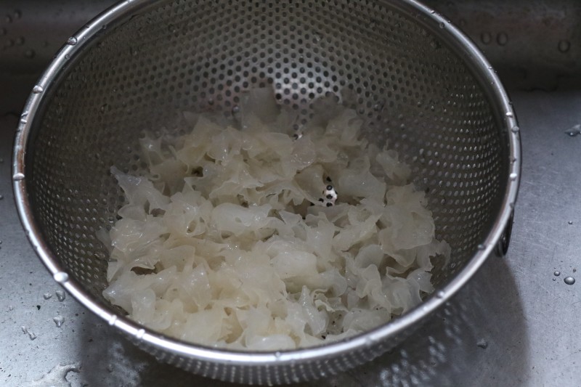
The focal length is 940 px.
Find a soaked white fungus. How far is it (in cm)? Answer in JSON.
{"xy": [269, 231], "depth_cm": 43.7}
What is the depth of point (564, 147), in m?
0.475
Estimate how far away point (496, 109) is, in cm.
39.9
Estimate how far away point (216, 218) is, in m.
0.433
